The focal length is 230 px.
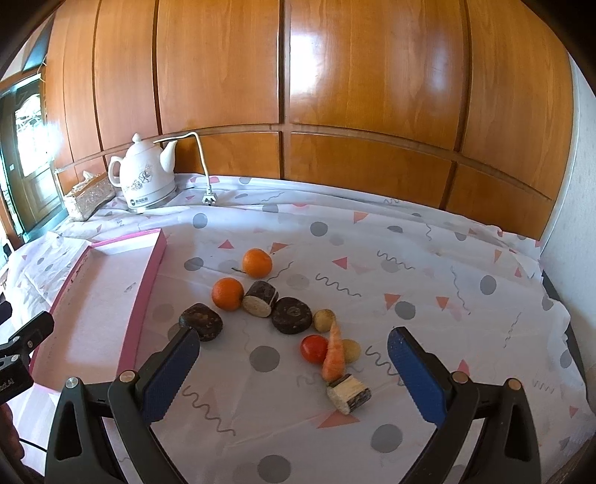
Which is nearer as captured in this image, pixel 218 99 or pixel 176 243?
pixel 176 243

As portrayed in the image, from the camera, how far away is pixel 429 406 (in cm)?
5.9

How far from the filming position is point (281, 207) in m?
0.409

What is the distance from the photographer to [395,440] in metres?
0.143

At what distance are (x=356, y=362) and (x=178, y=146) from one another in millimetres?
652

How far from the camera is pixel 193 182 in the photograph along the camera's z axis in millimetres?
546

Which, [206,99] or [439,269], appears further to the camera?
[206,99]

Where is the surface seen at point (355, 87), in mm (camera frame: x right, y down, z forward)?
(124, -343, 347)

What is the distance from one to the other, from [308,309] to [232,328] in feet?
0.288

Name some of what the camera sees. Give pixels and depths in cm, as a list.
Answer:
- small carrot [333, 352]: 19.6 cm
- pale cut chunk [348, 394]: 16.3 cm
- red tomato [314, 347]: 21.1 cm

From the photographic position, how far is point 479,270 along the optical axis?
0.274 metres

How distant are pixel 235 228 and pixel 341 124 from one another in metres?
0.301

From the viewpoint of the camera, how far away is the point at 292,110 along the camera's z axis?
1.357 feet

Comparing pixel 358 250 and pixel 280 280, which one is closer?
pixel 280 280

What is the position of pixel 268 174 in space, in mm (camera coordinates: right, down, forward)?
(-61, -206, 524)

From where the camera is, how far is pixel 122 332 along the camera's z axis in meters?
0.217

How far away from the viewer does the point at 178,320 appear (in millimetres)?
244

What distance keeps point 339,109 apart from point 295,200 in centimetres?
22.0
